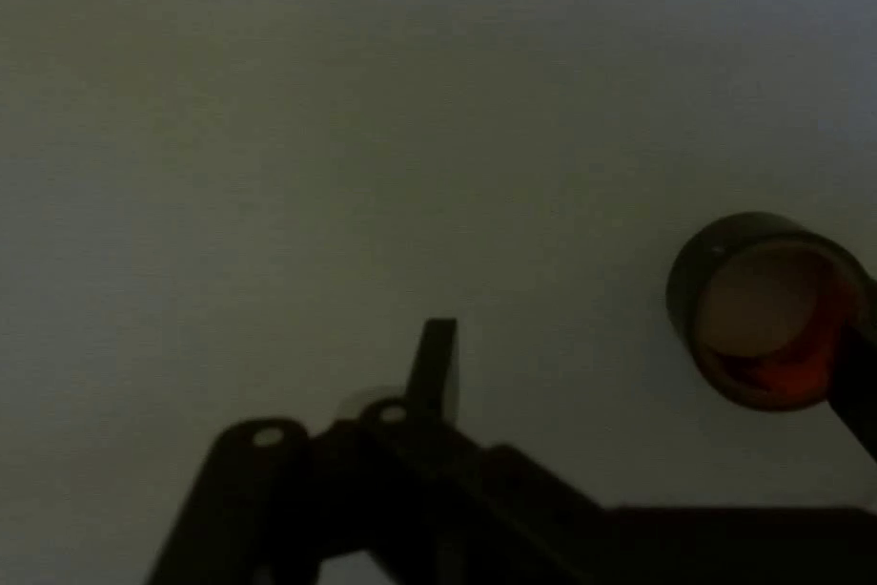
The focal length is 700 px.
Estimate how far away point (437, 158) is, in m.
0.20
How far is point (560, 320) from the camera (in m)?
0.20
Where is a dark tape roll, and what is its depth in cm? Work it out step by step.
Pixel: (752, 244)
Edges: (711, 383), (816, 234)
Apparent span = √((816 - 711)² + (383 - 234)²) = 182 px
Physical span ≈ 4.5 cm
Distance from the camera = focal length × physical span / apparent span = 700 × 4.5 / 182 = 17.3 cm
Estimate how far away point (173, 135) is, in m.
0.20
